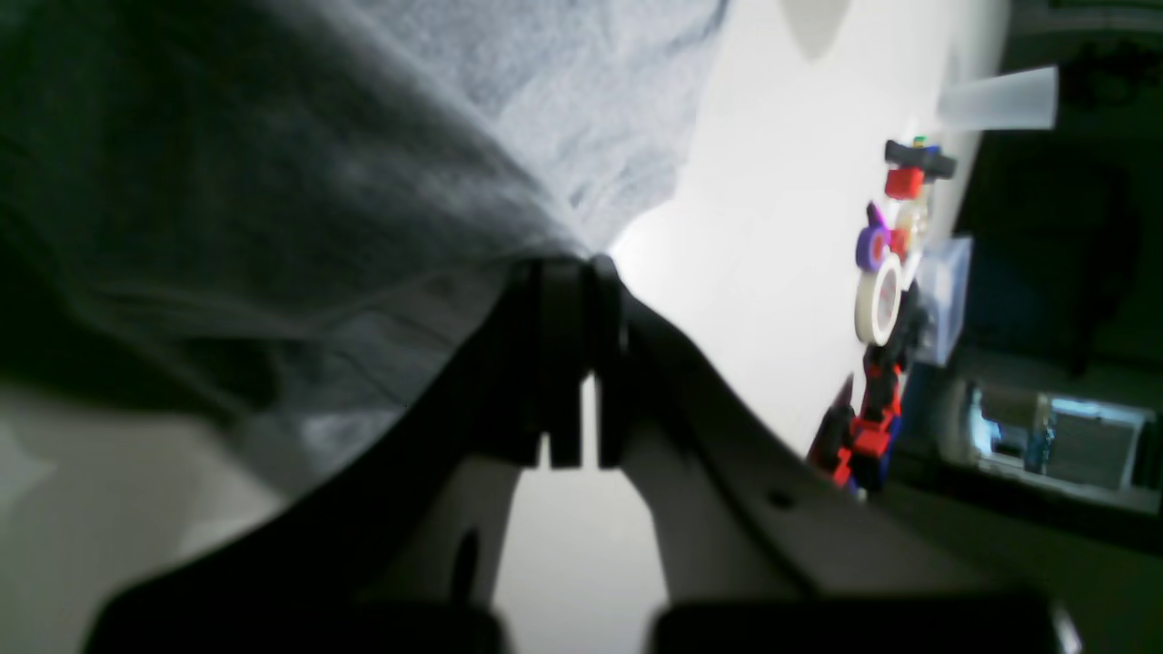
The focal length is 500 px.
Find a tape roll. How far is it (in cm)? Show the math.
Position in the image: (878, 292)
Endpoints: (870, 343), (885, 256)
Apparent span = √((885 - 870)² + (343 - 256)²) = 88 px
Actual span ≈ 10.7 cm
Distance = focal length × actual span / apparent span = 500 × 10.7 / 88 = 60.8 cm
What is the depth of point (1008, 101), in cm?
68.4
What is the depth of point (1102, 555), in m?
1.64
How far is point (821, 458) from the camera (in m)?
0.55
